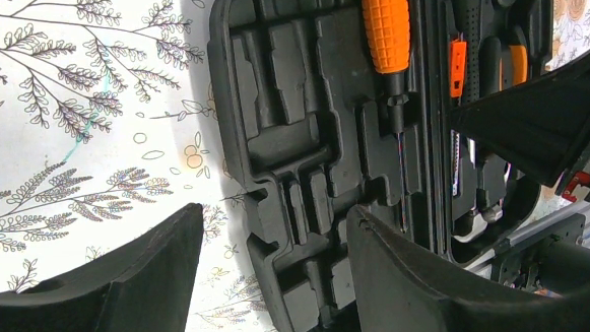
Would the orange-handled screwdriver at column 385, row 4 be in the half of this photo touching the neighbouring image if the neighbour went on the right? Yes
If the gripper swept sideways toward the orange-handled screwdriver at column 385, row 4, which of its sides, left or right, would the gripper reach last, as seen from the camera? Right
